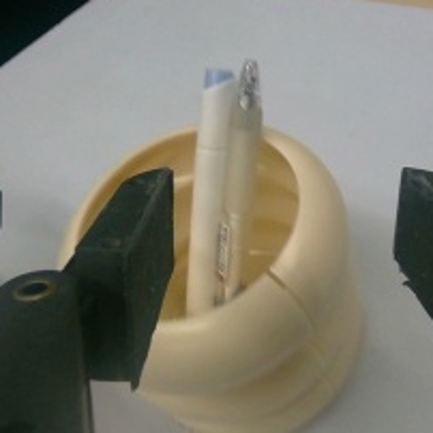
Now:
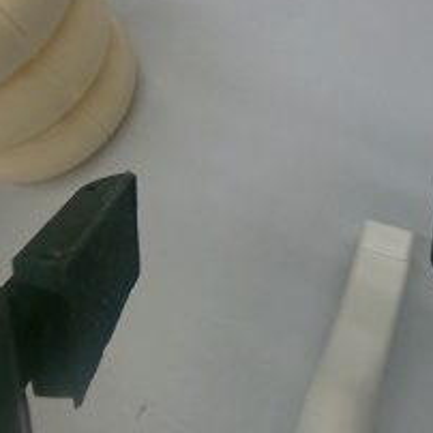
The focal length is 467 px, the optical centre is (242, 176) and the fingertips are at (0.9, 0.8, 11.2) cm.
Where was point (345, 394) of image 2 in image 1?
out of view
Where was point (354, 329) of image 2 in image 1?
out of view
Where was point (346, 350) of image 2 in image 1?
out of view
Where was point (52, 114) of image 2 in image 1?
[304, 385]
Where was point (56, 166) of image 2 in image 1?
[288, 429]
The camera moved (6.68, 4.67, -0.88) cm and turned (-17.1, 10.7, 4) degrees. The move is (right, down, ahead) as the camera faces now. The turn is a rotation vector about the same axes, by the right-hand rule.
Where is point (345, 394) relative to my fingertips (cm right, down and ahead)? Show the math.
Same point in image 1: out of view, so can't triangulate
Depth ≈ 14.9 cm
Right of the camera = (x − centre x) × depth ÷ focal length = (345 − 242) × 14.9 ÷ 467 = 3.3 cm
Down from the camera = (y − centre y) × depth ÷ focal length = (394 − 176) × 14.9 ÷ 467 = 7.0 cm
From the fingertips = (right, down, depth) − fingertips = (3.3, 7.0, 14.9) − (0.9, 0.8, 11.2) = (2.4, 6.2, 3.7) cm
Between the fingers? no
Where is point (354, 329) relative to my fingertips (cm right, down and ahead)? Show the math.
Same point in image 1: out of view, so can't triangulate
Depth ≈ 15.7 cm
Right of the camera = (x − centre x) × depth ÷ focal length = (354 − 242) × 15.7 ÷ 467 = 3.8 cm
Down from the camera = (y − centre y) × depth ÷ focal length = (329 − 176) × 15.7 ÷ 467 = 5.1 cm
From the fingertips = (right, down, depth) − fingertips = (3.8, 5.1, 15.7) − (0.9, 0.8, 11.2) = (2.9, 4.3, 4.5) cm
Between the fingers? no
